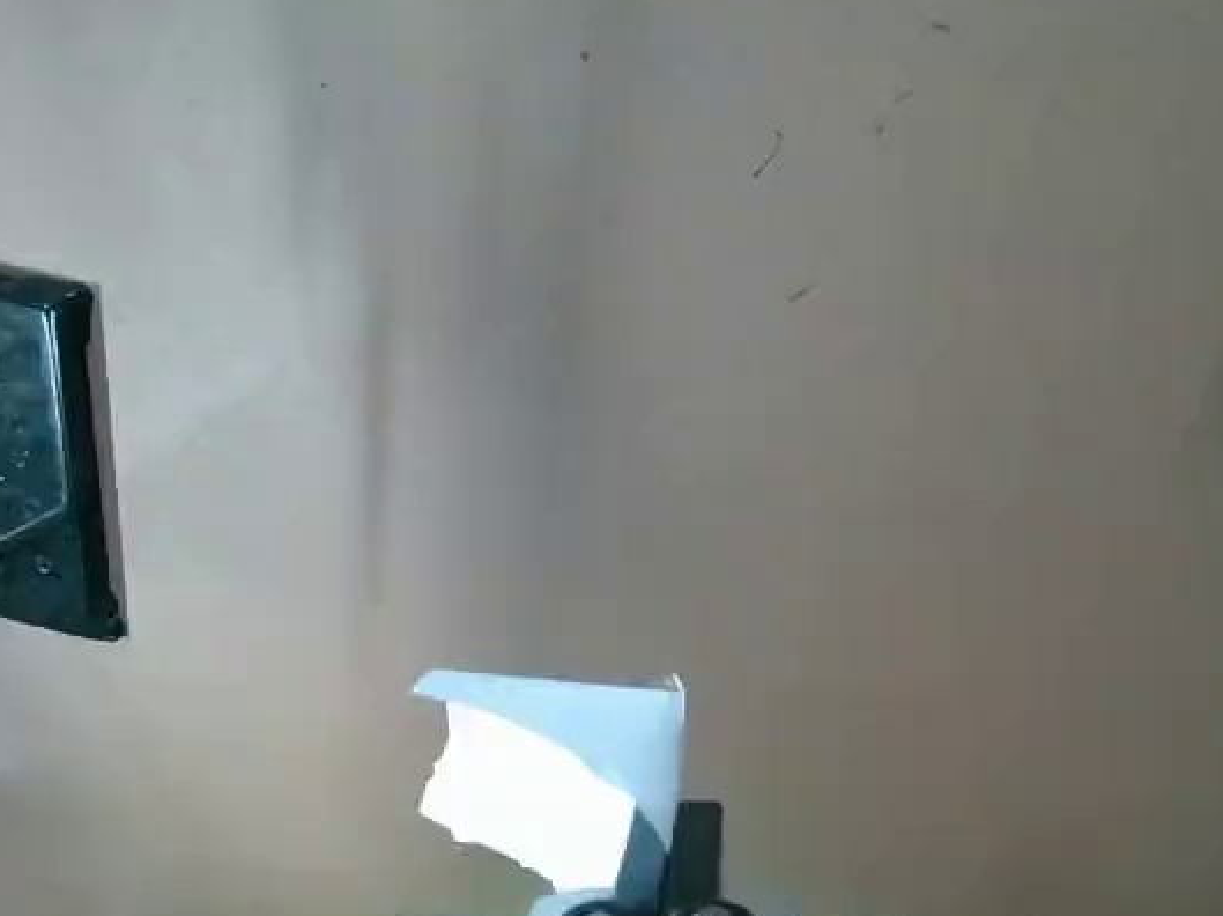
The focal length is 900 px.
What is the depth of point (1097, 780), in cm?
49.6
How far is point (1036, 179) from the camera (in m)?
0.37
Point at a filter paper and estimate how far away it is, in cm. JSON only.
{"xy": [549, 776], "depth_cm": 16.0}
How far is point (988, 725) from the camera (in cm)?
48.7
